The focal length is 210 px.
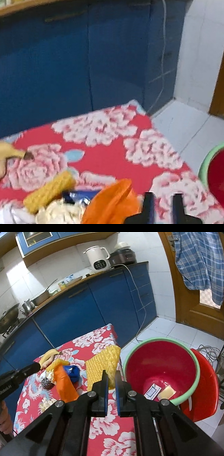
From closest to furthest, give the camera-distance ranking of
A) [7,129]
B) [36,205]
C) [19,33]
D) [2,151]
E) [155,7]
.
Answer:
[36,205]
[2,151]
[19,33]
[7,129]
[155,7]

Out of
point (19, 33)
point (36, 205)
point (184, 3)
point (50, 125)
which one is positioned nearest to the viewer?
point (36, 205)

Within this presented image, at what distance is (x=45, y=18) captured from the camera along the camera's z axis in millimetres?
580

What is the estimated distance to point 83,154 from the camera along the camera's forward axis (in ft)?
1.246

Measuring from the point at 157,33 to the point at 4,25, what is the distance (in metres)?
0.793

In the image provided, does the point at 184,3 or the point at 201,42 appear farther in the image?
the point at 201,42

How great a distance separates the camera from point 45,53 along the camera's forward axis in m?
0.634

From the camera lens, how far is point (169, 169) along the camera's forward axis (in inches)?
13.10

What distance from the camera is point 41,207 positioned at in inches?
8.90

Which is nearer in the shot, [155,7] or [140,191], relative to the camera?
[140,191]

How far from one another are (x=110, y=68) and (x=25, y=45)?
41.9 cm

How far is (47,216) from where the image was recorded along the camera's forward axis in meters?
0.215

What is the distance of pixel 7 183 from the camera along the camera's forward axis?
33.2cm

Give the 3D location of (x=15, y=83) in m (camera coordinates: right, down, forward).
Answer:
(-0.300, -0.095, 0.591)

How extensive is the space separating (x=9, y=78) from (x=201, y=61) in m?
1.144

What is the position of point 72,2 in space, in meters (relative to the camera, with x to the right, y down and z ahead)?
(-0.148, -0.361, 0.619)

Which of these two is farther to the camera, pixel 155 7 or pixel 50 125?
pixel 155 7

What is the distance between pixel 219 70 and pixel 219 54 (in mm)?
109

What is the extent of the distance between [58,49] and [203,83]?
1.029m

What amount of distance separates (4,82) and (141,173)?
477mm

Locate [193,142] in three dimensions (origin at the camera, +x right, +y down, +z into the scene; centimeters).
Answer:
(48.2, 17.8, 116.1)

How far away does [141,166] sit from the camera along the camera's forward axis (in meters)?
0.345

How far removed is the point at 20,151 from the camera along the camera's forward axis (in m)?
0.381
